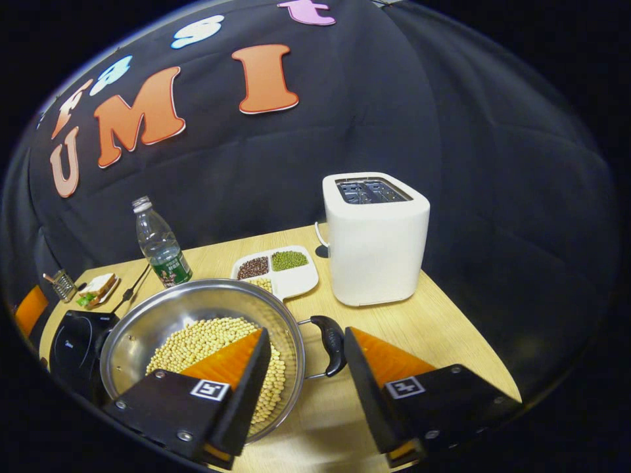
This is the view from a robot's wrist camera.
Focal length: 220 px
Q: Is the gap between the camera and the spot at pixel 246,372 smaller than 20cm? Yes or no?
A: yes
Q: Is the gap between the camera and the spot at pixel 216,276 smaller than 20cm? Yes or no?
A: no
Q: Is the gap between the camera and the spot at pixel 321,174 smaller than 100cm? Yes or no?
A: yes
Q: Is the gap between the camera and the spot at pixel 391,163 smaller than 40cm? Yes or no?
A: no
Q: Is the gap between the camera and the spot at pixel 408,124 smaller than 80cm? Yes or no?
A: yes
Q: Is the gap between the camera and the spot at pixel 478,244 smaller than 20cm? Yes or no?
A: no
